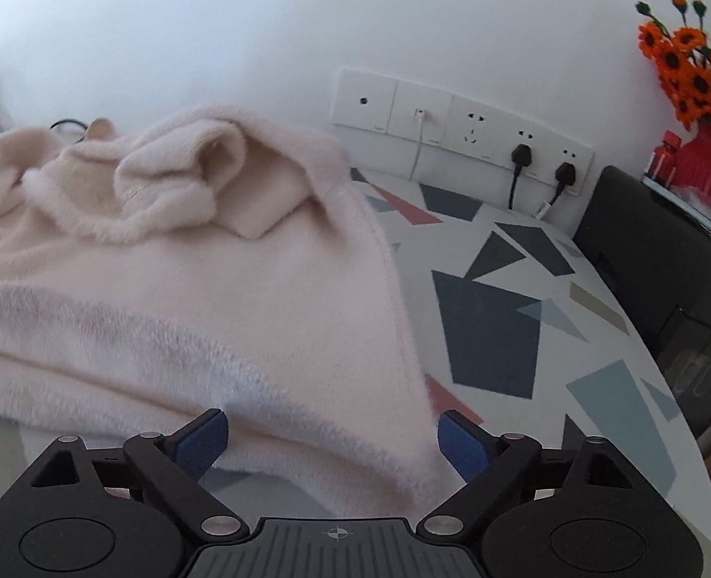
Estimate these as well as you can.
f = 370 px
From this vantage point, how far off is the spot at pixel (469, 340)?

27.4 cm.

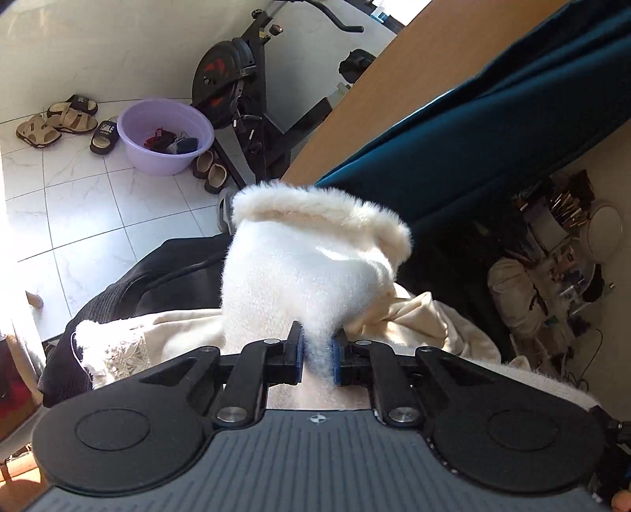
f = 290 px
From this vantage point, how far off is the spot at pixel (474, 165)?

39.6 cm.

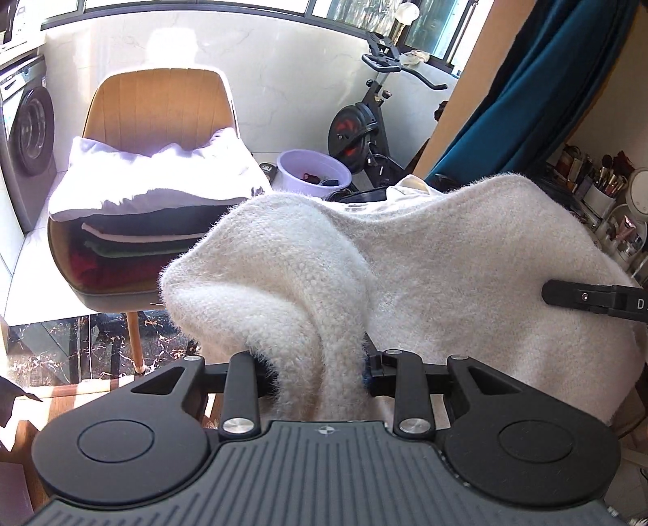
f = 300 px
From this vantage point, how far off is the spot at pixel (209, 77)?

70.7 cm.

